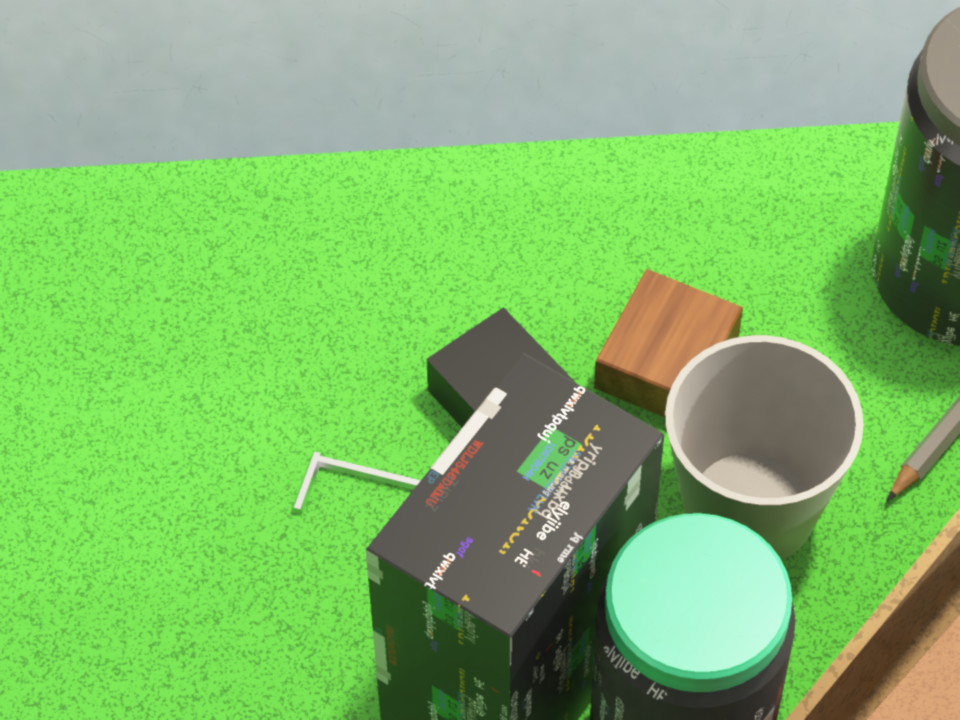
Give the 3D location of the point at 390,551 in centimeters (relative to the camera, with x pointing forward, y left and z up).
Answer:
(98.4, 3.2, -6.9)

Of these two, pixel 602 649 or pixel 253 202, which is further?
pixel 253 202

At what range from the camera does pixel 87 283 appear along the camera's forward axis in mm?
1240

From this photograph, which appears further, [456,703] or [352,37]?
[352,37]

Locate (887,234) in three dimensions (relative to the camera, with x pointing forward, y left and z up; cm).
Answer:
(119.4, -17.8, 5.5)

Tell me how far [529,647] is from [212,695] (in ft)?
0.622

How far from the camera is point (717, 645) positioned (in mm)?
987

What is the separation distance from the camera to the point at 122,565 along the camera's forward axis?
116.3 cm

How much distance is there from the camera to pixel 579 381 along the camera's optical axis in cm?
121.0

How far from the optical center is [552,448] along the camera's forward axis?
3.300 ft

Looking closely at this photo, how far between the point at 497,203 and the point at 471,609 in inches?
13.09

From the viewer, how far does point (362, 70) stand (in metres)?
1.623

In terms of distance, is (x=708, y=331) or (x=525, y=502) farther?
(x=708, y=331)

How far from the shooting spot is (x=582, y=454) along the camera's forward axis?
3.296 ft

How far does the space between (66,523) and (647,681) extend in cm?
30.0

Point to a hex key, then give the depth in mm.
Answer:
(345,468), 1183 mm

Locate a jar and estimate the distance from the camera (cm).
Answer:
(693, 625), 99.2 cm

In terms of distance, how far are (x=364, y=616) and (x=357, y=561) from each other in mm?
26

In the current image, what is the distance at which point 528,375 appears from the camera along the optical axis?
102.3 centimetres
